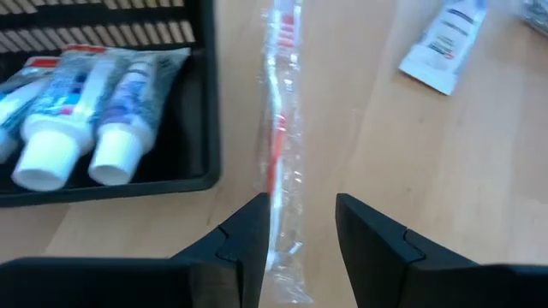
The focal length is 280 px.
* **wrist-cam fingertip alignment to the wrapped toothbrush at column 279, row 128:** Left by 0.9 cm and up by 1.5 cm.
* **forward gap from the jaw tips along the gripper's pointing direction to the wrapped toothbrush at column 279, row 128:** 6.3 cm.
